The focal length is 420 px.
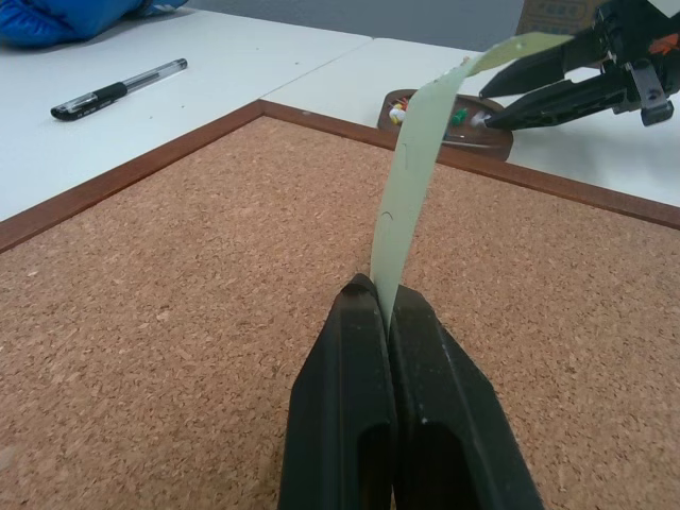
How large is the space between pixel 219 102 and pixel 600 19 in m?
0.259

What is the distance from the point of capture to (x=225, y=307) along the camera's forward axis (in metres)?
0.143

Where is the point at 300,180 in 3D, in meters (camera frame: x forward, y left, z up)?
(0.212, 0.020, 0.039)

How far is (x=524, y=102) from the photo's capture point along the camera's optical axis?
0.838ft

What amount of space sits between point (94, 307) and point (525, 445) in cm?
14.0

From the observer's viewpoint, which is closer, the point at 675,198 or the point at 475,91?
the point at 675,198

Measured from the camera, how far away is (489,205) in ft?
0.655

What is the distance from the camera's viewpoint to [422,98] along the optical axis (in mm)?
92

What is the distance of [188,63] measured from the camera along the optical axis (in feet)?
1.314

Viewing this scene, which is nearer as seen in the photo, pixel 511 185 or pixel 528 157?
pixel 511 185

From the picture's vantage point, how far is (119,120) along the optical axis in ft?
0.961

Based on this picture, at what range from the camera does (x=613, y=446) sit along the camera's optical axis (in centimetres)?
11.0

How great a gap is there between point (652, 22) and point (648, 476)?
23.0 centimetres

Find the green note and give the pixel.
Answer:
(410, 202)

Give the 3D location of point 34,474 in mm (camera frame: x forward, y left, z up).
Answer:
(99, 73, -52)

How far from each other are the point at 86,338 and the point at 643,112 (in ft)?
0.945

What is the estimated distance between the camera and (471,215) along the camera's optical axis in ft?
0.632

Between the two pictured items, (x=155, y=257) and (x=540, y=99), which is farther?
(x=540, y=99)
